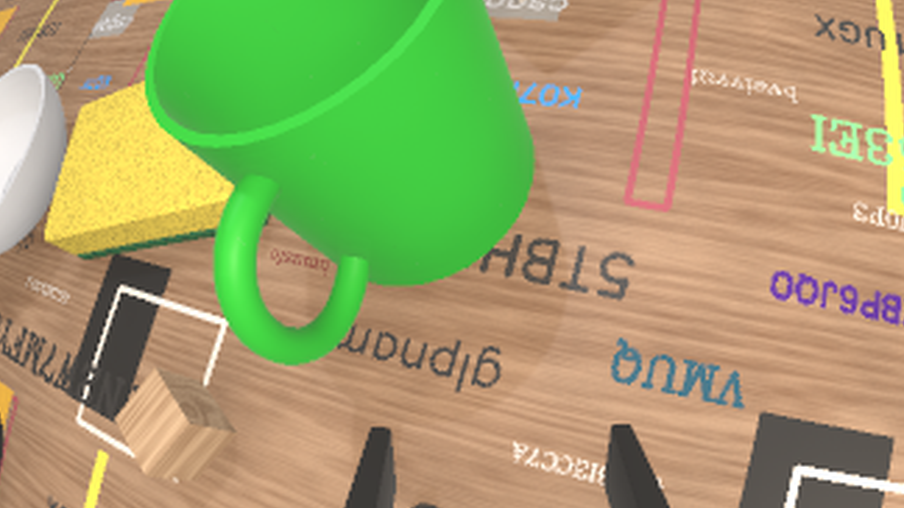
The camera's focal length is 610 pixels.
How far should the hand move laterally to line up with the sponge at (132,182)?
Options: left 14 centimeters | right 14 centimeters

left 14 centimeters

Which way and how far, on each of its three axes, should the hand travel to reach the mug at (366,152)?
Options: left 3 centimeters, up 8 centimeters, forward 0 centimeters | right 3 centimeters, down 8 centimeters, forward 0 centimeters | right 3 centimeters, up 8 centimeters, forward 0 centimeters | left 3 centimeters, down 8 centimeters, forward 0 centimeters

left 3 centimeters, up 8 centimeters, forward 0 centimeters

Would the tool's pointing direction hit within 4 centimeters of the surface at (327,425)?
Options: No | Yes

No

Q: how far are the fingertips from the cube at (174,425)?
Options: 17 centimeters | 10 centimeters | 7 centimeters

10 centimeters

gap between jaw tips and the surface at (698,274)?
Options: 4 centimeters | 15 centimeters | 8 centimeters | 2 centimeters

8 centimeters

